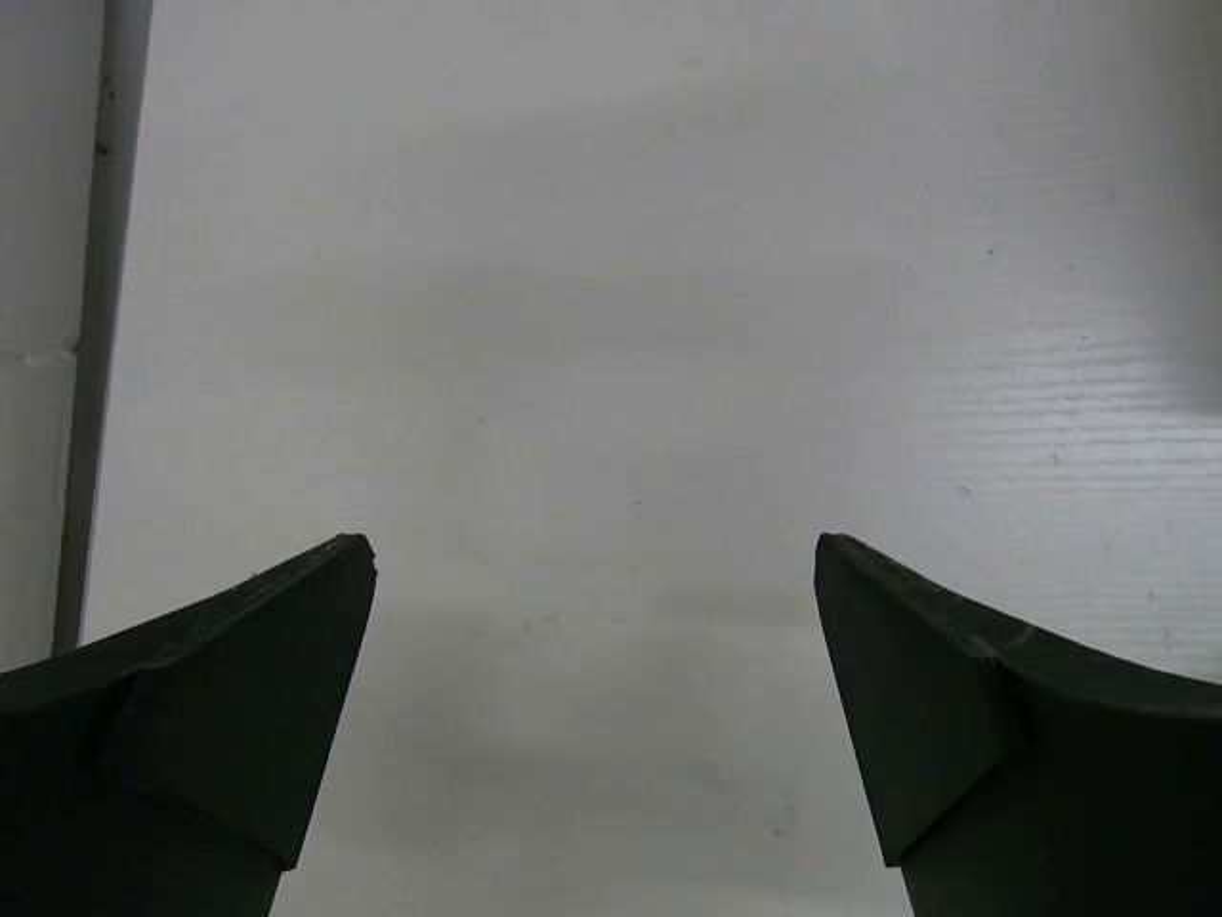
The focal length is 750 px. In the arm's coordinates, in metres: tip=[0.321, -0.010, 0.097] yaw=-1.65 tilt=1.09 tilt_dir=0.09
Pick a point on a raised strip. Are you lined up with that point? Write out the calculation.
Raised strip: at (86, 325)
Spot straight below the gripper: (683, 567)
Offset right in the image ≈ -0.344 m
Offset up in the image ≈ 0.139 m
Image right, in the arm's axes = (cos(yaw), sin(yaw)) = (cos(-1.65), sin(-1.65)) = (-0.079, -0.997)
Image up, in the arm's axes = (-sin(yaw), cos(yaw)) = (0.997, -0.079)
Move = offset right × image right + offset up × image up = -0.344 × (-0.079, -0.997) + 0.139 × (0.997, -0.079) = (0.166, 0.332) m
New position = tip + move = (0.321, -0.010) + (0.166, 0.332) = (0.487, 0.322) m
Length of the move = √(0.166² + 0.332²) = 0.371 m
Lined up (within 0.02 m)? 0.371 ≥ 0.02, so no
